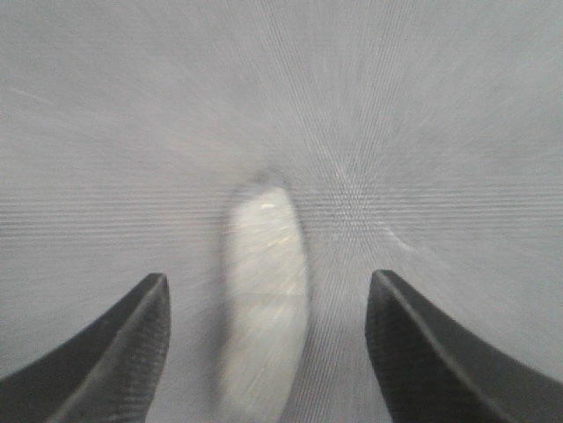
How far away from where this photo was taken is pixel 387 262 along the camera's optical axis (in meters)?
0.213

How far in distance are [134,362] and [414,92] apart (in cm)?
18.9

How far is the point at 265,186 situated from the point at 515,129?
0.133 m

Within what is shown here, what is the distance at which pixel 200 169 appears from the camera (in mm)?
210

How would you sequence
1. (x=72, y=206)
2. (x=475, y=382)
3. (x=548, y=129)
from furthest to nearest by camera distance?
1. (x=548, y=129)
2. (x=72, y=206)
3. (x=475, y=382)

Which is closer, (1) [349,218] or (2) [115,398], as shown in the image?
(2) [115,398]

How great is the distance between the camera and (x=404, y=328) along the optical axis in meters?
0.096

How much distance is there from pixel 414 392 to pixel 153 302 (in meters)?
0.062

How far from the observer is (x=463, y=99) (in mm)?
224

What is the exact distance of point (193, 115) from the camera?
213mm

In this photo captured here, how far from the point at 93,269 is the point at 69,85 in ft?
0.290

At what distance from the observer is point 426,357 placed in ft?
0.280

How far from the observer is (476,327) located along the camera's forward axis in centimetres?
21.2

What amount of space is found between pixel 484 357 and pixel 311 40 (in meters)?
0.180

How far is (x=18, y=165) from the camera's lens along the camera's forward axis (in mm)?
204

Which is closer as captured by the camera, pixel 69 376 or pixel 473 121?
pixel 69 376

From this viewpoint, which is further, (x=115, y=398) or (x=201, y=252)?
(x=201, y=252)

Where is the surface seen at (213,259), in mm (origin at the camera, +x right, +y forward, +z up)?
(-26, 206, -32)

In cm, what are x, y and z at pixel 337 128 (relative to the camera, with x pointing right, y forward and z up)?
(3.5, 21.7, 3.2)

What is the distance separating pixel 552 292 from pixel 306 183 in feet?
0.441

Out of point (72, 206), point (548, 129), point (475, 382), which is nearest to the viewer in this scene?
point (475, 382)

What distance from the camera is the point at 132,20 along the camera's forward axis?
0.706 ft

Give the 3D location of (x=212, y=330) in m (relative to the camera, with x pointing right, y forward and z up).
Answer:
(-0.026, 0.203, -0.065)
